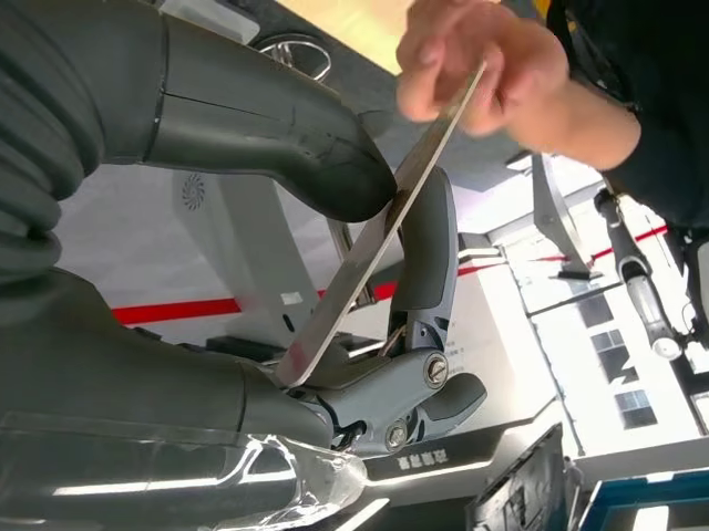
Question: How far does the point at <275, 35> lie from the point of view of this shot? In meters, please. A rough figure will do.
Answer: 1.55 m

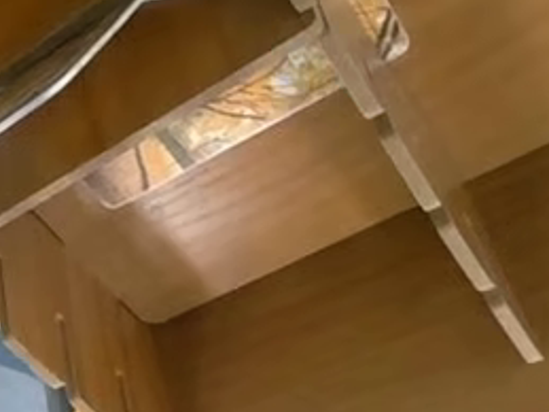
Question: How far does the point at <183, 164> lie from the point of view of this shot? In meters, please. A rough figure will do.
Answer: 0.24 m

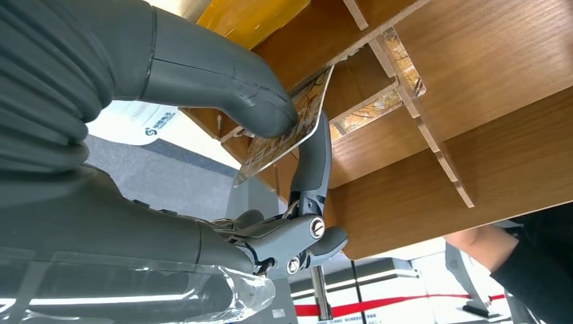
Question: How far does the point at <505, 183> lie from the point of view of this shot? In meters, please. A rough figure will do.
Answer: 0.18 m

